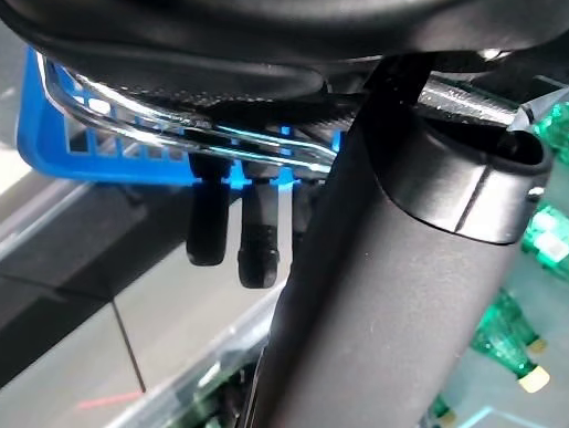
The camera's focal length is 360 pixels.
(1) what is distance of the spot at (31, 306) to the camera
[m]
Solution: 0.774 metres
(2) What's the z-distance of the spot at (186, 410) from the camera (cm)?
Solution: 50.3 centimetres
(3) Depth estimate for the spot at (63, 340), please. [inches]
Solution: 35.0 inches
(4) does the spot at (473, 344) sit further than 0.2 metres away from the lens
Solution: yes
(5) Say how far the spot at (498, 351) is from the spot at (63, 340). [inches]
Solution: 37.0 inches
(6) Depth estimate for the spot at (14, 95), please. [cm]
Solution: 59.4 centimetres
